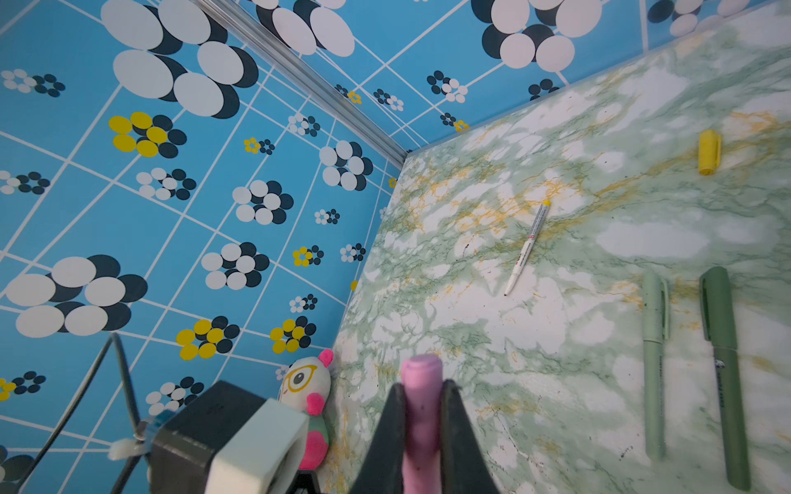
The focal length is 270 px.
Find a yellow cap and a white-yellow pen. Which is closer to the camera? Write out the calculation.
Yellow cap: at (709, 151), depth ≈ 25.3 cm
White-yellow pen: at (527, 248), depth ≈ 35.5 cm
Depths: 25.3 < 35.5
Closer to the camera: yellow cap
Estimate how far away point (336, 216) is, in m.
0.72
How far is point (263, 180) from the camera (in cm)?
61.6
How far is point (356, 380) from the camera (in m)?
0.51
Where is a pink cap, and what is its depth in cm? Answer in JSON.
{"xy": [421, 376], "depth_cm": 8.5}
